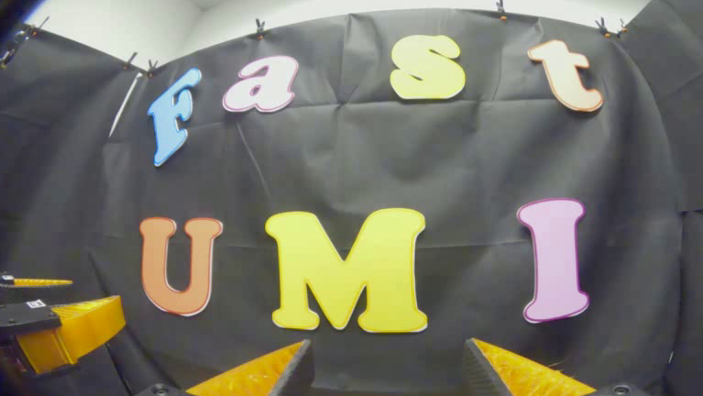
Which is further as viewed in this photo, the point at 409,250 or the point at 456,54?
the point at 456,54

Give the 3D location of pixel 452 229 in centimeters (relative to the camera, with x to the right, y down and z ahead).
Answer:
(21.5, 7.3, 61.8)

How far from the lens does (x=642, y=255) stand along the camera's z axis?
1.604ft

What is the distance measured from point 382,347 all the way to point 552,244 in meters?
0.460

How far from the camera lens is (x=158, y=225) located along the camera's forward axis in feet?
2.403

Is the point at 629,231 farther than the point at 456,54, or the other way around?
the point at 456,54

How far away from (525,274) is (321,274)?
450 mm

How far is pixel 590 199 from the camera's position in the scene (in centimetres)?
57.1

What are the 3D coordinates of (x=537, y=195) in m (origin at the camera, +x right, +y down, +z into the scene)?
(0.426, -0.020, 0.606)

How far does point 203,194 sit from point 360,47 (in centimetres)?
64.8

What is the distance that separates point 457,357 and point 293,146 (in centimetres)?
67.6

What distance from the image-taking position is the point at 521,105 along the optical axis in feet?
2.184

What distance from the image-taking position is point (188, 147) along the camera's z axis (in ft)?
2.652

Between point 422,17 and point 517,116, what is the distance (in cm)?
50.3

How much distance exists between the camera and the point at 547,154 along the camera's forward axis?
2.060 feet

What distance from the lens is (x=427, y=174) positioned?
66.6cm

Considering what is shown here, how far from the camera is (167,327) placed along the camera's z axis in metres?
0.656

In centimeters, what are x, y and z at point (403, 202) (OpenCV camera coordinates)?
(11.4, 0.8, 65.2)

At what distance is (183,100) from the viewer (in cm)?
87.7

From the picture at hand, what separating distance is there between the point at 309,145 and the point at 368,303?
442 millimetres
